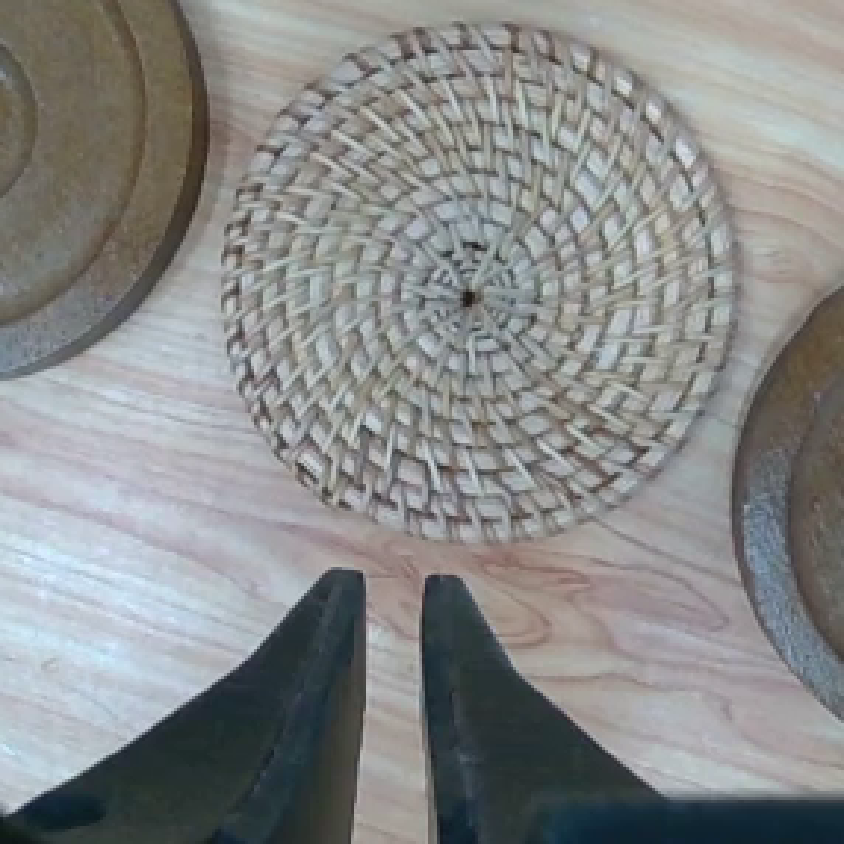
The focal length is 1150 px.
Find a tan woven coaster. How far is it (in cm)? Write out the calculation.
Location: (485, 270)
Opposite edges: (467, 537), (492, 27)
Apparent span = √((492 - 467)² + (537 - 27)²) = 511 px
Real span ≈ 10.5 cm
Depth = focal length × real span / apparent span = 1150 × 10.5 / 511 = 23.6 cm
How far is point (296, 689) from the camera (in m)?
0.102
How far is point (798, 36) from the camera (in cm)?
23.2
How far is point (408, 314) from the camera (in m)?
0.239
